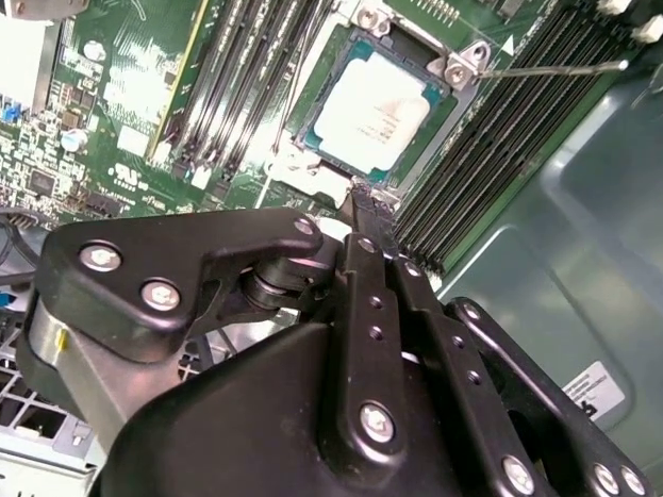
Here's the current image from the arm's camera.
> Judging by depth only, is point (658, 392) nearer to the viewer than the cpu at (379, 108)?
Yes.
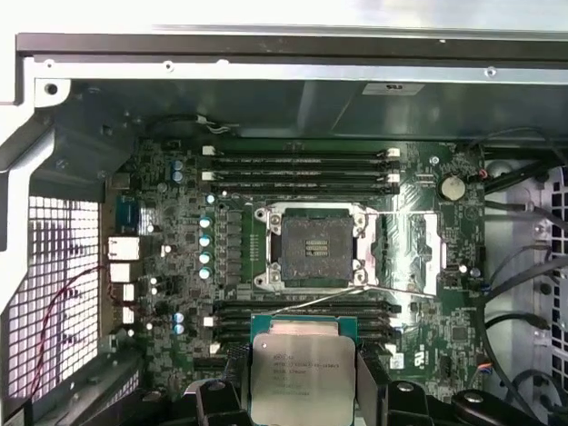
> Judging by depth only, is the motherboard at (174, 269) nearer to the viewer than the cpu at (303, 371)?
No.
